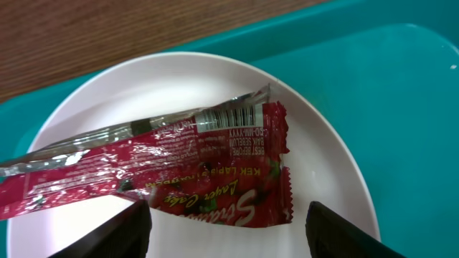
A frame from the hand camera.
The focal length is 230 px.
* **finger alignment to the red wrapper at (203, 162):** Left by 1 centimetre; up by 1 centimetre
